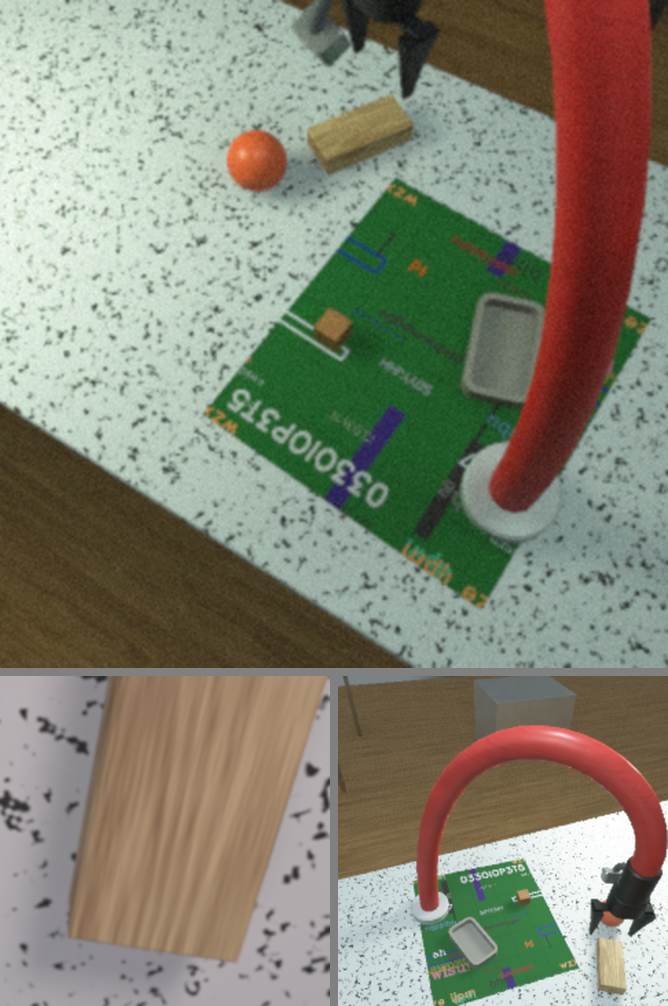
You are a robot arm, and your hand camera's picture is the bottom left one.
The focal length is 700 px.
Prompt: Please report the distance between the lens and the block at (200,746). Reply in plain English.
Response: Looks like 189 mm.

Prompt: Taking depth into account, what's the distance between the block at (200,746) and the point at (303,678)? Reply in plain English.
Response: The distance is about 30 mm.

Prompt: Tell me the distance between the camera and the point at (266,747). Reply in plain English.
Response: I'd say 191 mm.

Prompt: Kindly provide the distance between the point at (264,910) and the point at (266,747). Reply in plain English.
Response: Close to 73 mm.

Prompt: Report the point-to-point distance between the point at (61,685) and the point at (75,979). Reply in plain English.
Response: Estimated: 106 mm.

